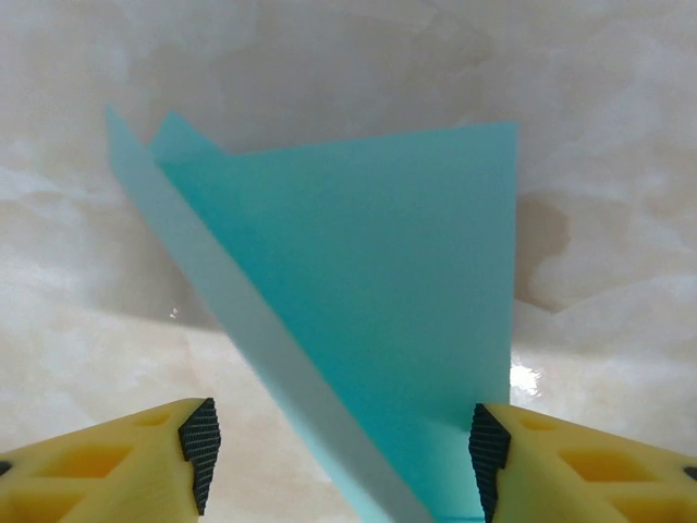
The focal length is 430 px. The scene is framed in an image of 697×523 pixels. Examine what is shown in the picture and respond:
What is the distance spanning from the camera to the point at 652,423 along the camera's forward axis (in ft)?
0.37

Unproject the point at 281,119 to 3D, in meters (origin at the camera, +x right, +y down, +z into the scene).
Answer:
(-0.013, -0.032, 0.093)

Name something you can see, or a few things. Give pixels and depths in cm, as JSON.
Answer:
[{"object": "folded paper", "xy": [371, 294], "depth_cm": 10.3}]

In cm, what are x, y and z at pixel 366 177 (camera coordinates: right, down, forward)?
(0.6, -1.9, 9.4)

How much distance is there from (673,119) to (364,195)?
0.215 ft

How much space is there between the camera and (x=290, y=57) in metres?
0.09

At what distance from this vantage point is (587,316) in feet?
0.34

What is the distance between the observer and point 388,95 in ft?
0.30

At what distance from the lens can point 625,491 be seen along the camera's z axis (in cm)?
5.8

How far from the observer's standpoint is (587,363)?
0.11 meters

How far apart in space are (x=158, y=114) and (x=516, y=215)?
3.29 inches

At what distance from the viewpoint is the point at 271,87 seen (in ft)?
0.30

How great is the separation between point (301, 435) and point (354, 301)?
0.154 feet

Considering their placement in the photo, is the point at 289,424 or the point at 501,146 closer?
the point at 501,146

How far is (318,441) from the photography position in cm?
12.2

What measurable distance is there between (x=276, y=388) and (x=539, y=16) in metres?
0.11

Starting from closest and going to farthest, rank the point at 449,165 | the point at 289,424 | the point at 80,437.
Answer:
the point at 80,437 → the point at 449,165 → the point at 289,424
